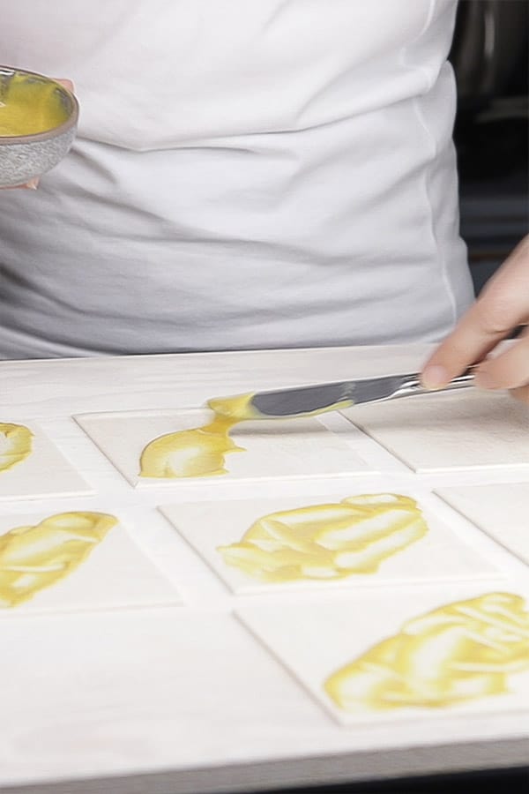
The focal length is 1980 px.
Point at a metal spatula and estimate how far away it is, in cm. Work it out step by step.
Location: (346, 393)
Edges: (249, 406), (473, 378)
Apparent span = √((473 - 249)² + (406 - 378)²) = 226 px
Physical span ≈ 13.5 cm
Distance from the camera = focal length · physical span / apparent span = 1980 · 13.5 / 226 = 118.3 cm
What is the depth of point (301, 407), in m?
1.169
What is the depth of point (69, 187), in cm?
139.3
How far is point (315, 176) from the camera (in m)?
1.434
